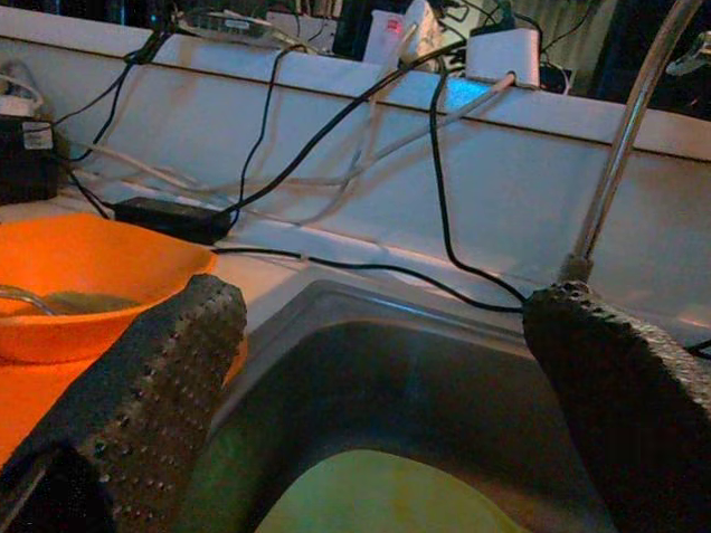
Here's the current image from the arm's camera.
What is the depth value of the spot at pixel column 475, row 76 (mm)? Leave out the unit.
439
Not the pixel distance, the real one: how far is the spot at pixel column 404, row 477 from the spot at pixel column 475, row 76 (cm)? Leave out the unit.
38.1
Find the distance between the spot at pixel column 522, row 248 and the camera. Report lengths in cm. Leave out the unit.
50.0
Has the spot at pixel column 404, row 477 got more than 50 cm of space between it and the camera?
no
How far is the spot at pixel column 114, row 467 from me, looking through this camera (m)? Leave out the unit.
0.055
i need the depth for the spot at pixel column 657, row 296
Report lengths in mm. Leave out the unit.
478
